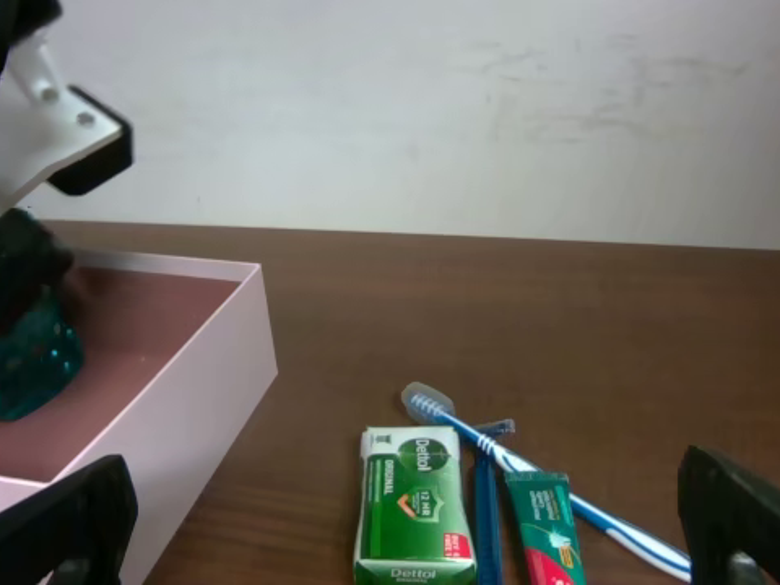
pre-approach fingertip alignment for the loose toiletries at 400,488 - 0 inches right; 5 inches down
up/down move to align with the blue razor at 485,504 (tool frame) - 6 inches down
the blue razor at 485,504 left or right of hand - Right
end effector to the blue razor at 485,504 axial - 5 inches
